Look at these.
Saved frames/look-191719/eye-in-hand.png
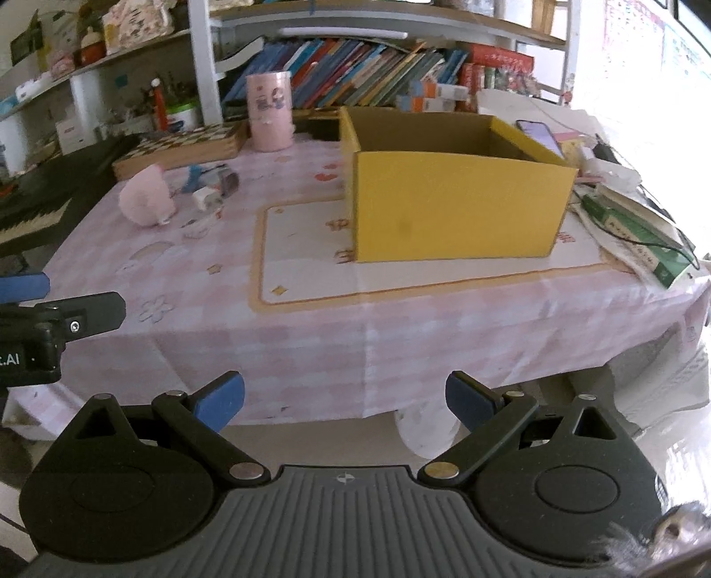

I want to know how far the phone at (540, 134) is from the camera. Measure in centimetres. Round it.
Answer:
55
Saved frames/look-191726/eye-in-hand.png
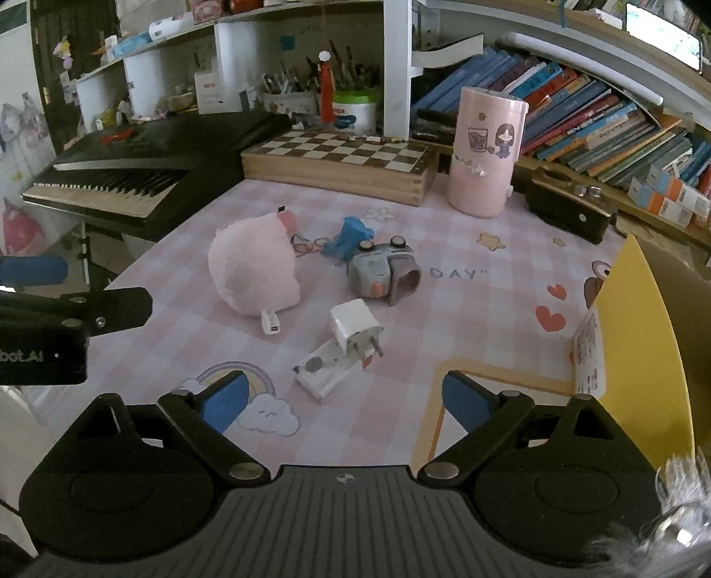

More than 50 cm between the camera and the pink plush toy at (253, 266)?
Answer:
no
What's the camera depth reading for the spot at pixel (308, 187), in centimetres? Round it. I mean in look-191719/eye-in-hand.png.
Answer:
47
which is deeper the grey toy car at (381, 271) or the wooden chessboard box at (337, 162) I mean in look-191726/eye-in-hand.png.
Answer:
wooden chessboard box
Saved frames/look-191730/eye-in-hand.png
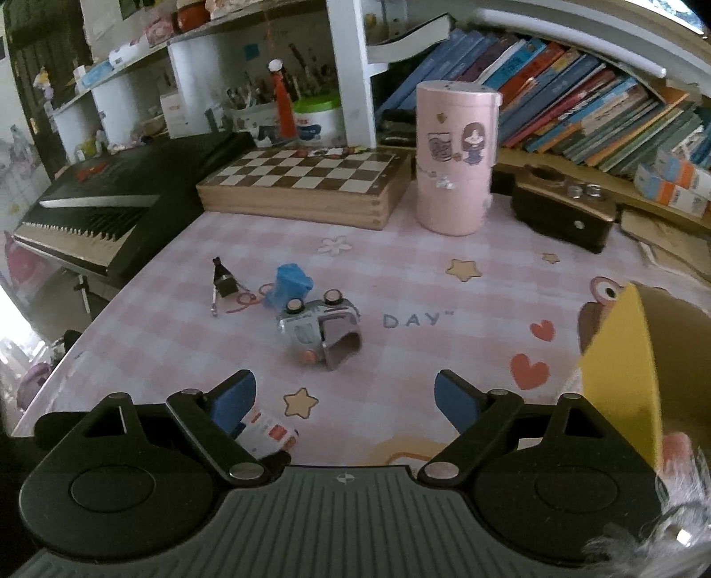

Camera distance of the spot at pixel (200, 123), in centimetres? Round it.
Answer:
64
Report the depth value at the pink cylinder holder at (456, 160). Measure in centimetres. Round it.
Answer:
29
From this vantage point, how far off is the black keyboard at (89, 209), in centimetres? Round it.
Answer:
55
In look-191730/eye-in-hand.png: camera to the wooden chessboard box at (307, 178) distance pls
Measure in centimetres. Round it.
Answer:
40
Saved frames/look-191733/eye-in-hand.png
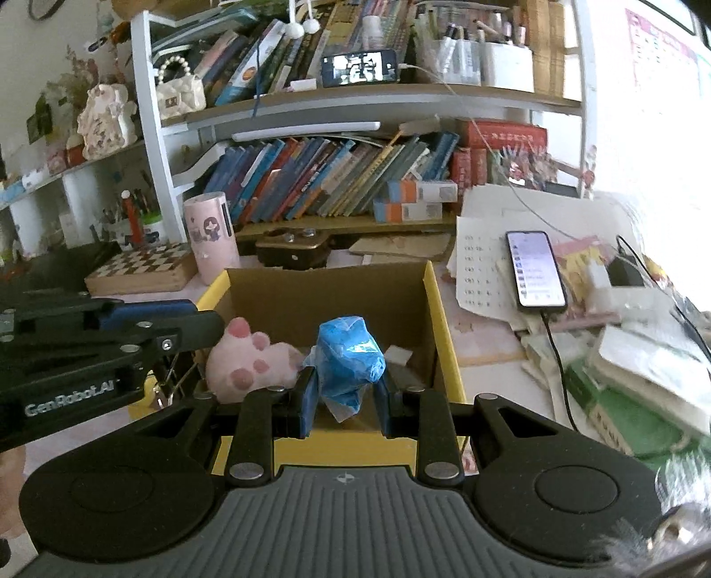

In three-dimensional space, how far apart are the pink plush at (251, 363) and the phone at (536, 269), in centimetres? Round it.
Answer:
40
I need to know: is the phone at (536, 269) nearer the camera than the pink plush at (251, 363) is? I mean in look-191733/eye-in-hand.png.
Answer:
no
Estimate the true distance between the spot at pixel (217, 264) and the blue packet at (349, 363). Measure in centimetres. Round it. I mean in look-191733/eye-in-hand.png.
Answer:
52
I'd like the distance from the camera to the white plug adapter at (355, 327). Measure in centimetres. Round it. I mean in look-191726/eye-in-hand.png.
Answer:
22
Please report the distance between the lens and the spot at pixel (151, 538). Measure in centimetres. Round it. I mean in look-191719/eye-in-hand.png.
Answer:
3
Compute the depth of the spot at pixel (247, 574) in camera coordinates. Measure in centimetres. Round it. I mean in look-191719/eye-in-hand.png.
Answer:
3
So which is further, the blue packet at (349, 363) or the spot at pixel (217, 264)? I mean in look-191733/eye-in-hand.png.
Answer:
spot at pixel (217, 264)
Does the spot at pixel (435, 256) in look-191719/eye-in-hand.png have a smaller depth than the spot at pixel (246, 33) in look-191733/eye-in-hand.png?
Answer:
yes
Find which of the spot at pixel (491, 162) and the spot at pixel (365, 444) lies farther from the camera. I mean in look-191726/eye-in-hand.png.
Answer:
spot at pixel (491, 162)
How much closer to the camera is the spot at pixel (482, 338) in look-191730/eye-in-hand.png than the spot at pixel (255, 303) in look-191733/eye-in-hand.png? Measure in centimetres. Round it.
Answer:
14
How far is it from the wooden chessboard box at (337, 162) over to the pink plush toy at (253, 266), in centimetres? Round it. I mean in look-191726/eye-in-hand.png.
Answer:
25
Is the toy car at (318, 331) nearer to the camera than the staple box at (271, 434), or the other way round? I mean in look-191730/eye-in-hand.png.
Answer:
staple box
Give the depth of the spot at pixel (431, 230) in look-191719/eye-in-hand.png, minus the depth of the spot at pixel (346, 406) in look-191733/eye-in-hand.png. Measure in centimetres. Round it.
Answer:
18
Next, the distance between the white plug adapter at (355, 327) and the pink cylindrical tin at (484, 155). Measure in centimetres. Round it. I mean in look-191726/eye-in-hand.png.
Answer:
28
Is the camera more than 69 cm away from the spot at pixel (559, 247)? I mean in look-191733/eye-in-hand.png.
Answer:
no
